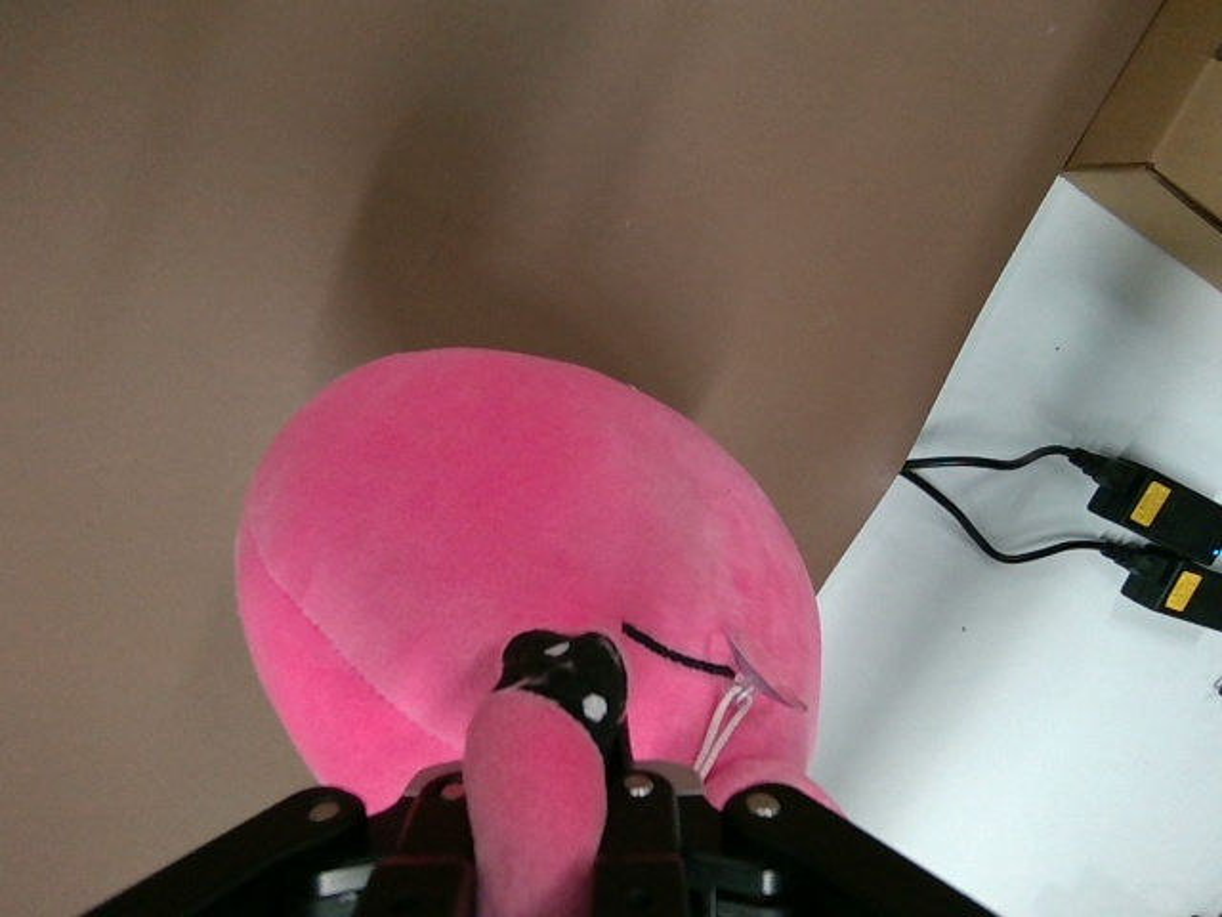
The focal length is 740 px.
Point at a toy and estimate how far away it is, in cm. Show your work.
Pixel: (461, 501)
Endpoints: (284, 721), (770, 508)
Size in pixels = sqrt((770 - 284)^2 + (721 - 508)^2) = 531 px
True size: about 12.4 cm
Distance from the camera = focal length * true size / size in pixels = 740 * 12.4 / 531 = 17.3 cm
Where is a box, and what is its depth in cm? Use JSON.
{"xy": [1148, 157], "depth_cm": 39.6}
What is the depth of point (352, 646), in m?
0.153
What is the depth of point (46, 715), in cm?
39.7
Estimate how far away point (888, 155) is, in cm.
41.4
